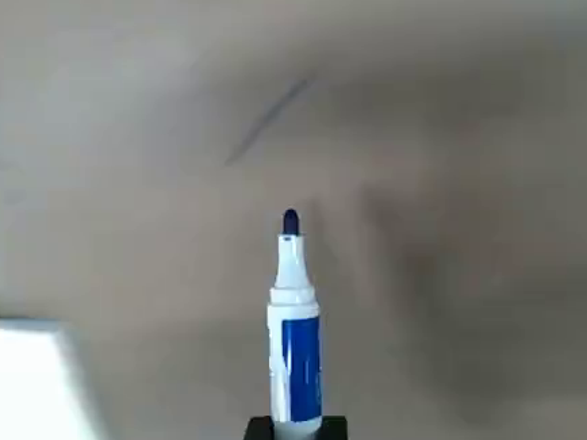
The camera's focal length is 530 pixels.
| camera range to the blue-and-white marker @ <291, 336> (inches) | 5.3 |
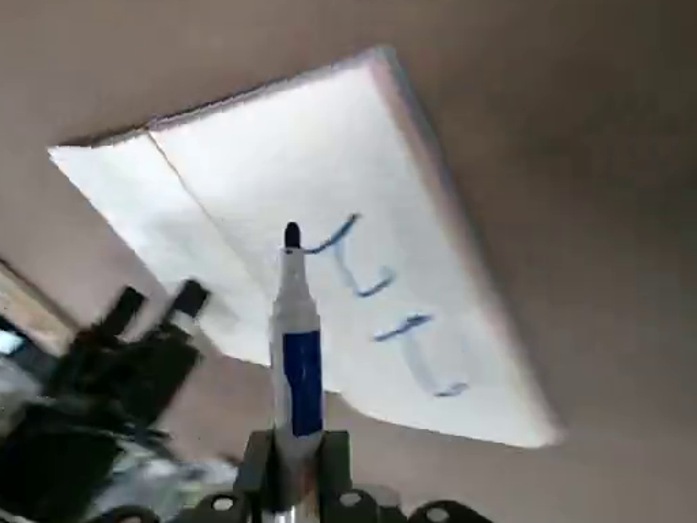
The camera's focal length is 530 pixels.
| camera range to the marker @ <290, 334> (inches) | 5.4 |
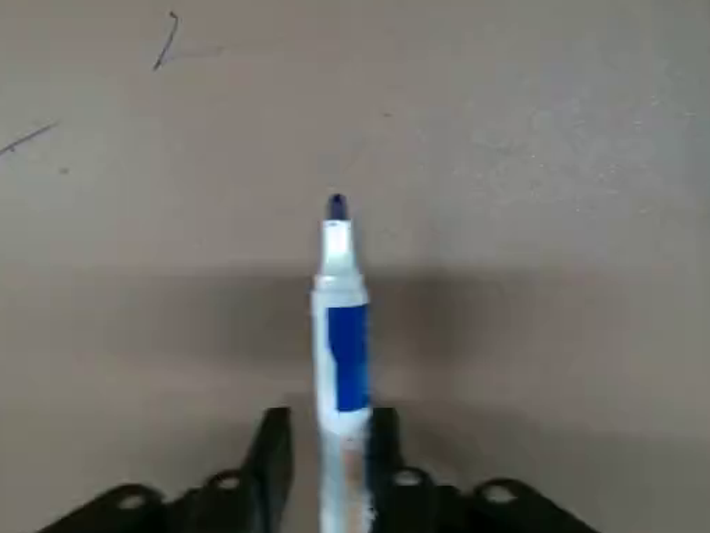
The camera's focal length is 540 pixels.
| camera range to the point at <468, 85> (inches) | 6.5 |
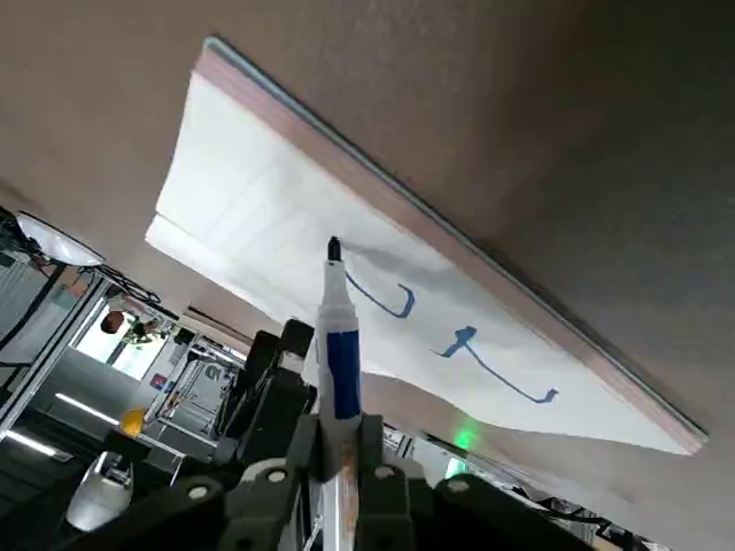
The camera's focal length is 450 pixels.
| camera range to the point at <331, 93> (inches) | 3.6 |
